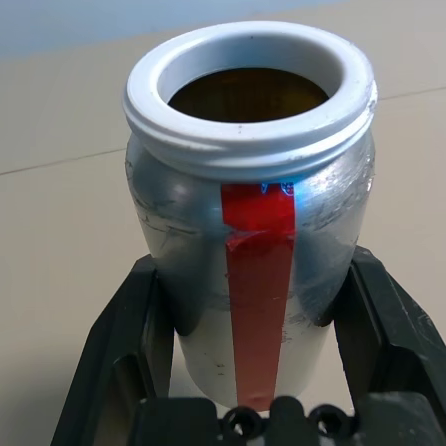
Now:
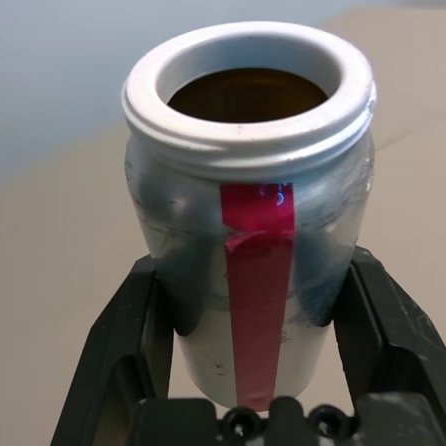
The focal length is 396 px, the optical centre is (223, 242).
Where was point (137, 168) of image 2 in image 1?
on the gripper
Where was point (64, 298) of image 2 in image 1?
hidden
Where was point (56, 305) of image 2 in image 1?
hidden
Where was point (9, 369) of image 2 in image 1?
[93, 184]
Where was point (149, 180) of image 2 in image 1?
on the gripper
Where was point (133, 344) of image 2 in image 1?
on the gripper
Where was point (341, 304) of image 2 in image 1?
on the gripper
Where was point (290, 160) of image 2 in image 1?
moved
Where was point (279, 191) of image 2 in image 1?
moved
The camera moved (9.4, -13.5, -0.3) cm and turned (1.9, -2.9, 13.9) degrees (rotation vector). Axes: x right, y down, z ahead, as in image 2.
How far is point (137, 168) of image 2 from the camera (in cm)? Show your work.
In image 1: it moves with the camera, so can't triangulate
Depth by eye: about 7.7 cm
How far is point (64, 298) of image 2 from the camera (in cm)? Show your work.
In image 1: hidden, so can't triangulate
Depth by eye: about 43.3 cm
